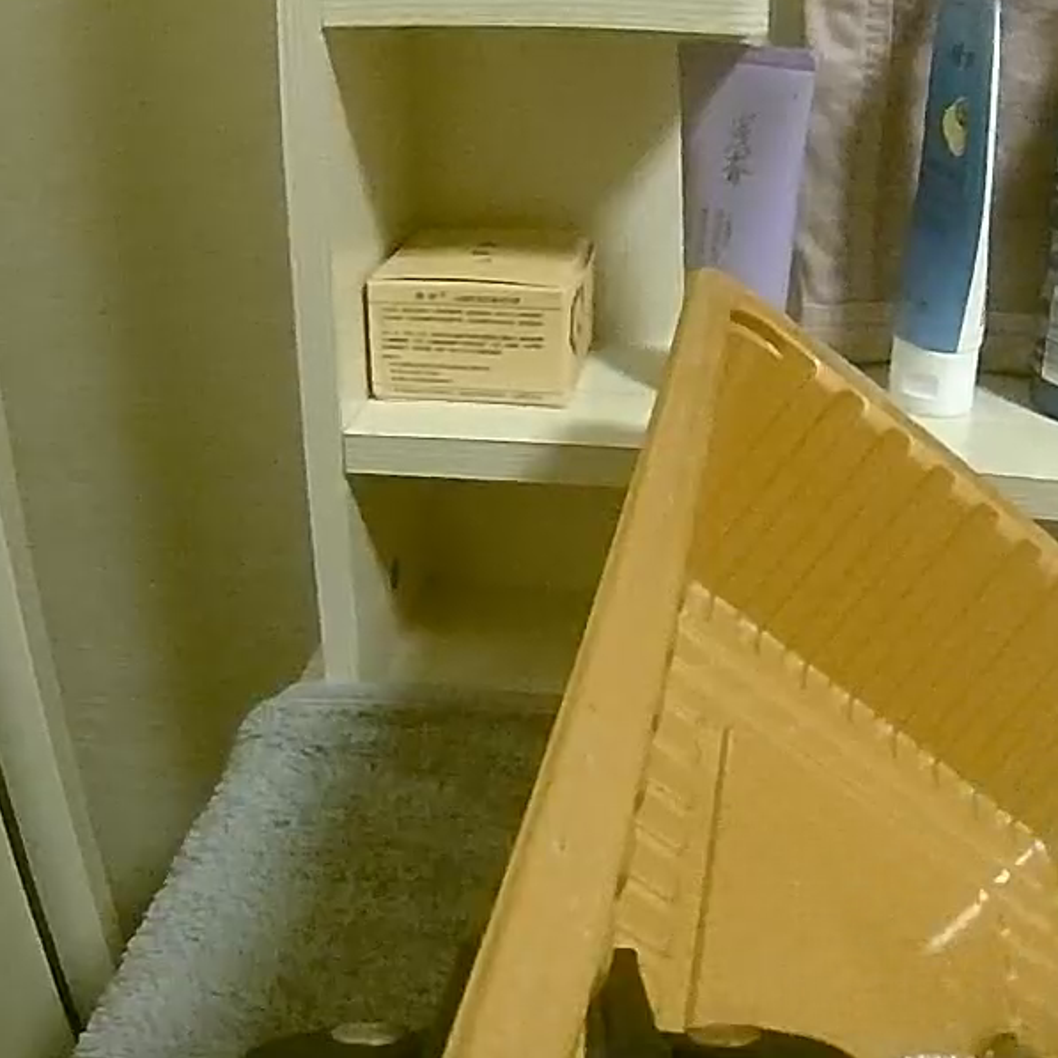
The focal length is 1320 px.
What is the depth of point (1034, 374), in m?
0.405
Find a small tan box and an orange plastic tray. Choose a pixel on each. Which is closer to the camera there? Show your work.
Small tan box: pixel (475, 318), depth ≈ 38.7 cm
Orange plastic tray: pixel (888, 789), depth ≈ 33.1 cm
Depths: 33.1 < 38.7
Closer to the camera: orange plastic tray
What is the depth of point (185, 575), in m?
0.537
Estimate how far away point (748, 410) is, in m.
0.312
